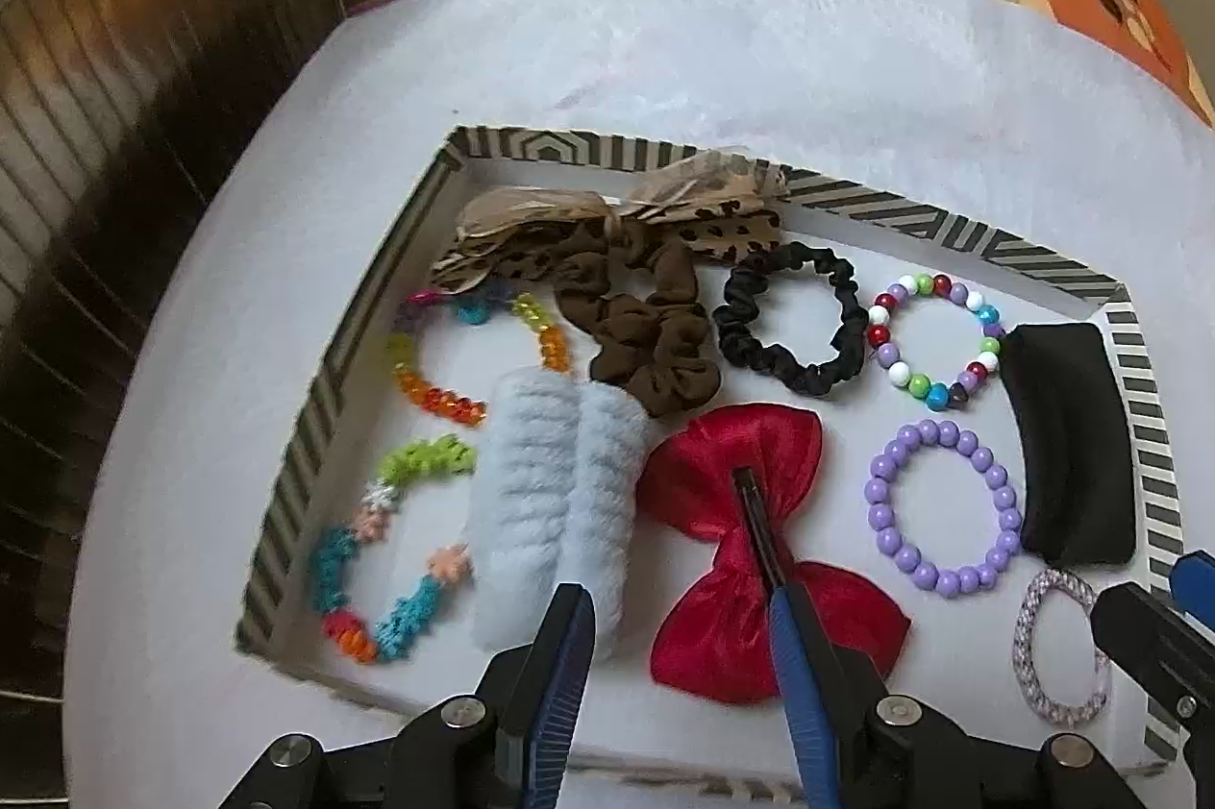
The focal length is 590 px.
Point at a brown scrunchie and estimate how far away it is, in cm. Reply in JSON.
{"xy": [648, 342], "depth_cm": 20.2}
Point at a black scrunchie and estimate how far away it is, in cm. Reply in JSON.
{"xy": [750, 278], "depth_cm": 22.4}
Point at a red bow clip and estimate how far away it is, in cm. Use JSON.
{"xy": [712, 642], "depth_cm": 17.1}
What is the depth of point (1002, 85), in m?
0.28
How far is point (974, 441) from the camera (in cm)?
21.5
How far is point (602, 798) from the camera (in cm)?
16.3
